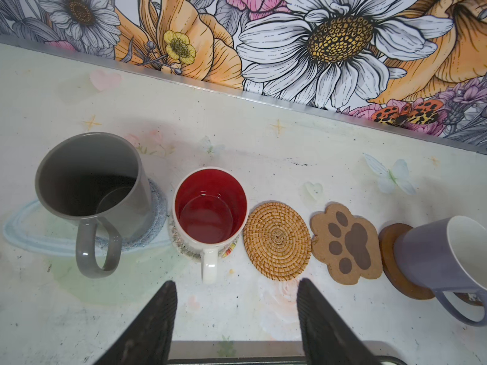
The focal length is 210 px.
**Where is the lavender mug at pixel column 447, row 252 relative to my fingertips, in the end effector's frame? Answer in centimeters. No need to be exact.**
26 cm right, 11 cm down and 12 cm forward

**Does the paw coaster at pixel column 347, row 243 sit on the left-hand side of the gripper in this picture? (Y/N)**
N

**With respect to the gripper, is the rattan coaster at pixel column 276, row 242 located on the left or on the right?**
right

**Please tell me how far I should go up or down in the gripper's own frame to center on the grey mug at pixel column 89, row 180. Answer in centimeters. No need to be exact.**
2 cm down

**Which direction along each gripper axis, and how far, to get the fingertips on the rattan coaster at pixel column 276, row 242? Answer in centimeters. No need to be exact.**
6 cm right, 13 cm down and 17 cm forward

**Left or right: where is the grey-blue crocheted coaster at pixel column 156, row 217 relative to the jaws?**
left

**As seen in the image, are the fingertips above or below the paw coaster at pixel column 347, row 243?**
below

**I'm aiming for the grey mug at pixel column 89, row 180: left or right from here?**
left

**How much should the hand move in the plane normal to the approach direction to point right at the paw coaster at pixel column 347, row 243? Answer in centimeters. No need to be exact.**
18 cm right and 15 cm down

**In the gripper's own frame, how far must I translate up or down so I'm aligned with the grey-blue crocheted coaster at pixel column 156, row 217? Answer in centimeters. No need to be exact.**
9 cm down

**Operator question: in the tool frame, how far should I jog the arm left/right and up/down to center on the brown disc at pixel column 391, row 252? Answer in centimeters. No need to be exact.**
25 cm right and 17 cm down

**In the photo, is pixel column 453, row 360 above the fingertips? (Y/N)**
N

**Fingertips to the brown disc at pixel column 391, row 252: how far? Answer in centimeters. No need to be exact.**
35 cm

